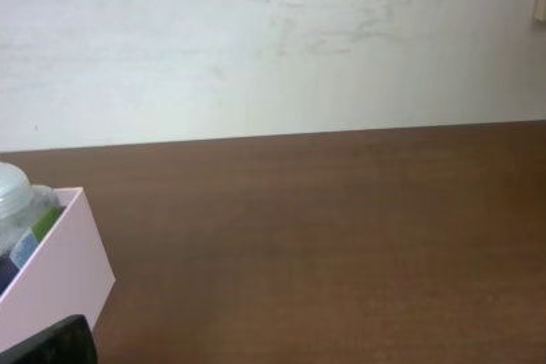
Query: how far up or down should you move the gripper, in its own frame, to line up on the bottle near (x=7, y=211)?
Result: down: 6 centimeters
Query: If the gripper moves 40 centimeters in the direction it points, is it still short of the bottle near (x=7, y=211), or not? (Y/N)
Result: N
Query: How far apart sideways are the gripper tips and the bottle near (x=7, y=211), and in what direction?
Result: left: 18 centimeters
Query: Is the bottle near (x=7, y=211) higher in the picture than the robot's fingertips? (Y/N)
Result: Y
